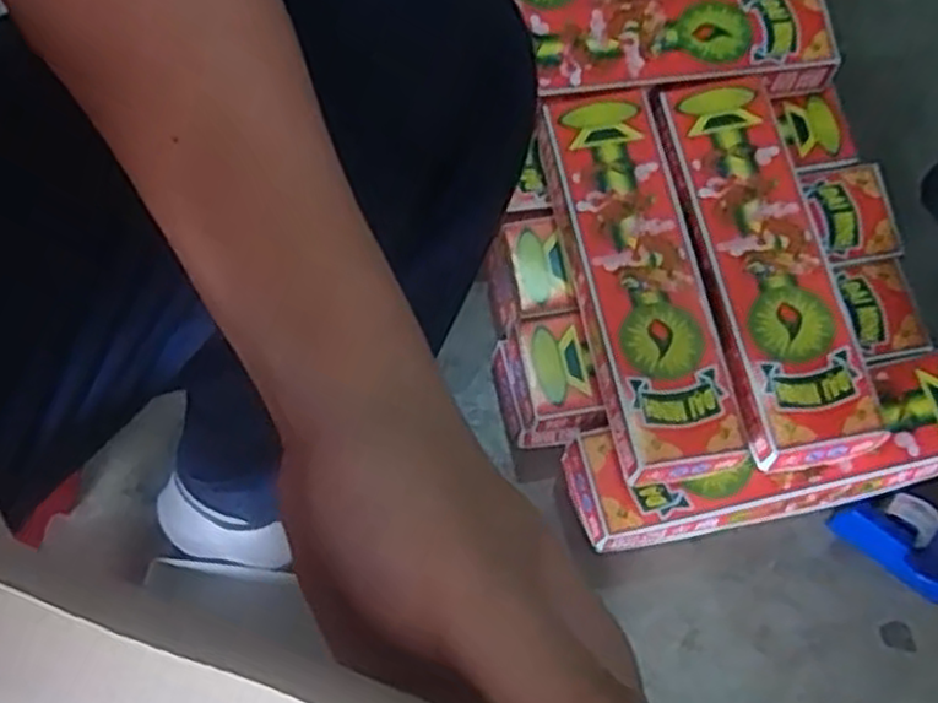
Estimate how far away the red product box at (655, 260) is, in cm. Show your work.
Endpoints: (580, 95), (693, 474)
Real size ≈ 30.2 cm
Apparent size = √((693 - 580)² + (474 - 95)²) = 395 px
Focal length ≈ 910 px
Depth = focal length × real size / apparent size = 910 × 30.2 / 395 = 69.6 cm
